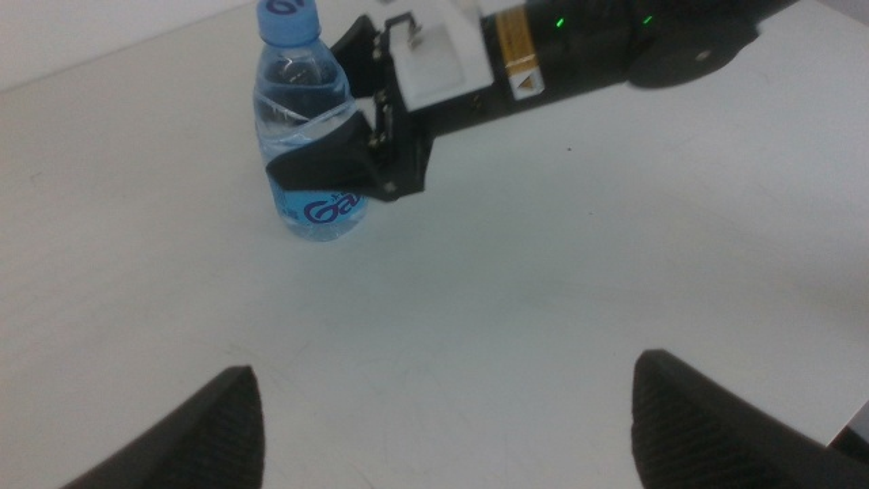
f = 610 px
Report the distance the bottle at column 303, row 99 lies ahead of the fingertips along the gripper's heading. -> 24.4 cm in the pointing direction.
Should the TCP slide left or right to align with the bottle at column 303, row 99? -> My answer: left.
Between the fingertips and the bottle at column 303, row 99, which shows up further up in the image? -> The bottle at column 303, row 99 is further up in the image.
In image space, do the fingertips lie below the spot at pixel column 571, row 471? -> No.
